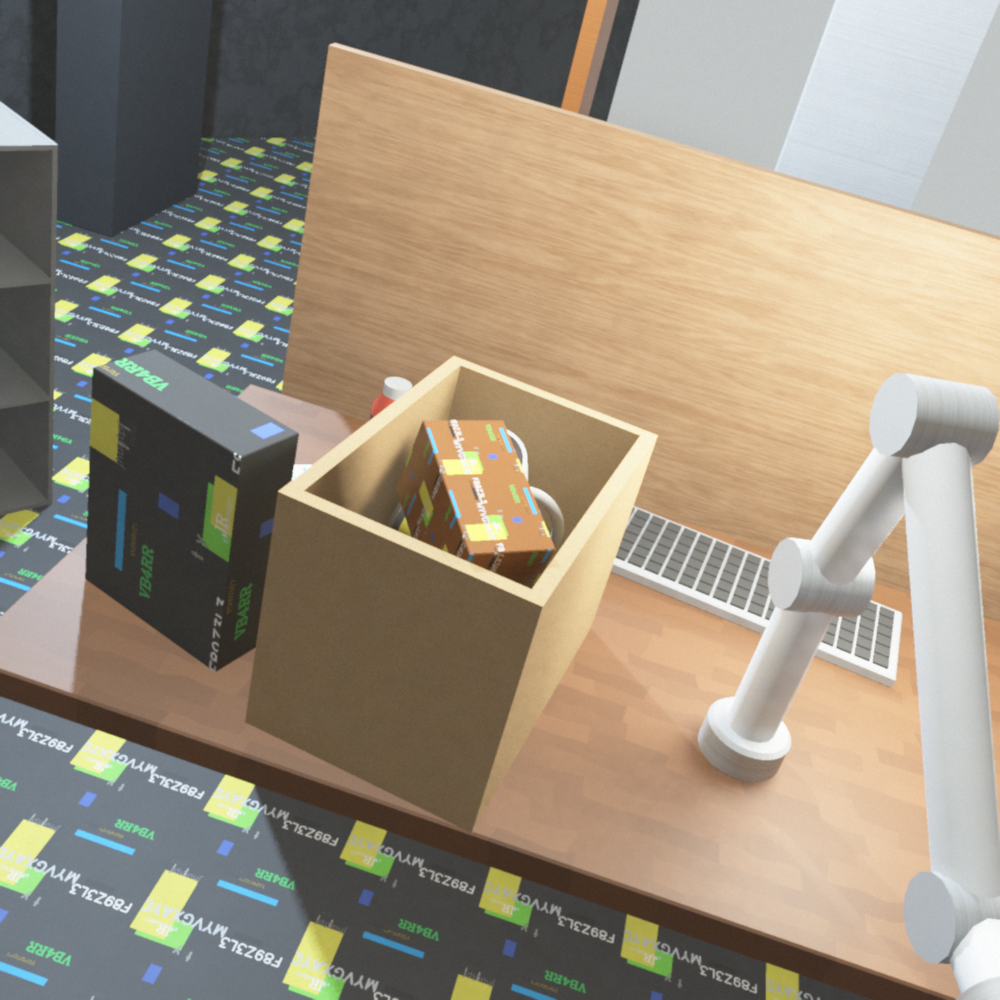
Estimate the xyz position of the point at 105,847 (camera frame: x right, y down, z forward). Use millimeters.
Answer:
(-574, 506, 1599)

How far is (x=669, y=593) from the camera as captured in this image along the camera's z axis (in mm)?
1149

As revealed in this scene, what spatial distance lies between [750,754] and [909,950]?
7.32 inches

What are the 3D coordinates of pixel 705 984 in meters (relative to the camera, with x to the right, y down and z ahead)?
(0.306, 0.722, 1.635)

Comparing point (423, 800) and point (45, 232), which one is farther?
point (45, 232)

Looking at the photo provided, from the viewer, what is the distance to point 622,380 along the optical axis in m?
1.38

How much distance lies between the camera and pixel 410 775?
82.5cm

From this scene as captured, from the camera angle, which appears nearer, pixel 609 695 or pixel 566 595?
pixel 566 595

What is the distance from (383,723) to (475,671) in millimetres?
100

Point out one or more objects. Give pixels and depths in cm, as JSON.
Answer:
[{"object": "box", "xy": [474, 499], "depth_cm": 76.7}]

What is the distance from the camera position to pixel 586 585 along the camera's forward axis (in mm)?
899

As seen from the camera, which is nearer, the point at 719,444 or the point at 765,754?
the point at 765,754

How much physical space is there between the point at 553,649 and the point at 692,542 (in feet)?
1.34

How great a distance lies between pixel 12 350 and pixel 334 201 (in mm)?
1136

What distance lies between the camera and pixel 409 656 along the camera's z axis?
77.5cm

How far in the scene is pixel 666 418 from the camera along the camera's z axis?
139.2cm

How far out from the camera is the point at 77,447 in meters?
2.44

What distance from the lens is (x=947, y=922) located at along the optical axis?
0.70 m
